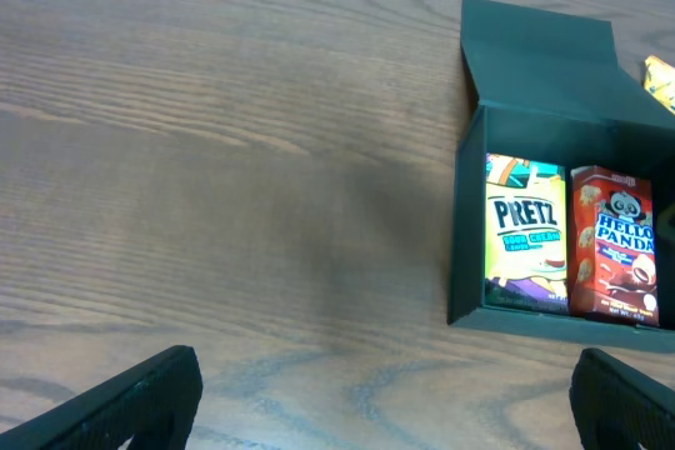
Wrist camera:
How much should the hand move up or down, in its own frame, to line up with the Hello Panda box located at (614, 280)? Down 11.4 centimetres.
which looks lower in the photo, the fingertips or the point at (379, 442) The point at (379, 442).
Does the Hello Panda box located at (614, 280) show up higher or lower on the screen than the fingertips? Higher.
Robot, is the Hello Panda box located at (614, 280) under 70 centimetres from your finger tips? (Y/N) Y.
